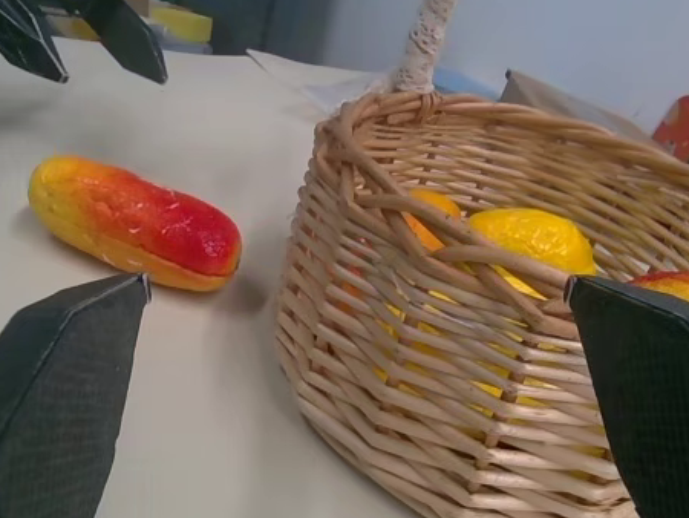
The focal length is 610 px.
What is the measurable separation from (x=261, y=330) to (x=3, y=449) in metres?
0.238

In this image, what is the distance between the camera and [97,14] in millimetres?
366

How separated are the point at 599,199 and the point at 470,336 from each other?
0.194 meters

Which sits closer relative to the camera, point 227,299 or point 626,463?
point 626,463

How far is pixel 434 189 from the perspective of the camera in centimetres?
34.4

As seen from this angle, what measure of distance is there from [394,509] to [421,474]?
1.8 cm

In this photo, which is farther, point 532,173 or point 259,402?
point 532,173

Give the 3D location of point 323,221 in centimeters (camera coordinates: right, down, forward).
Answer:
(-0.8, -1.4, 22.3)

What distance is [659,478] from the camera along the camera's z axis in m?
0.076

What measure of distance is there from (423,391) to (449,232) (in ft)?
0.183

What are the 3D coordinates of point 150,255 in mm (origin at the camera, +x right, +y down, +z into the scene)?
(-91, -2, 283)

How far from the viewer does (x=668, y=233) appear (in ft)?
1.031

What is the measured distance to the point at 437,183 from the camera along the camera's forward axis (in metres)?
0.344

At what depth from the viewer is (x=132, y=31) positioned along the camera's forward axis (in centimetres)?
36.9

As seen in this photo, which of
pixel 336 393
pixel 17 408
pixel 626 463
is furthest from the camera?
pixel 336 393

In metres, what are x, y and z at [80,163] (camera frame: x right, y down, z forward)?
(-0.131, -0.048, 0.294)

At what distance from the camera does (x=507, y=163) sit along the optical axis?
0.347 meters

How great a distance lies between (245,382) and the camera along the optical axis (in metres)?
0.255

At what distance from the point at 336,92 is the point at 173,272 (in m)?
0.473

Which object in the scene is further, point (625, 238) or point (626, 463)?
point (625, 238)

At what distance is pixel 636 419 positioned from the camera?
0.267 ft

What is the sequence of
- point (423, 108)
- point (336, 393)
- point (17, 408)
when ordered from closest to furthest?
1. point (17, 408)
2. point (336, 393)
3. point (423, 108)

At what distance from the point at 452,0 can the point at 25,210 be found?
24.7 cm
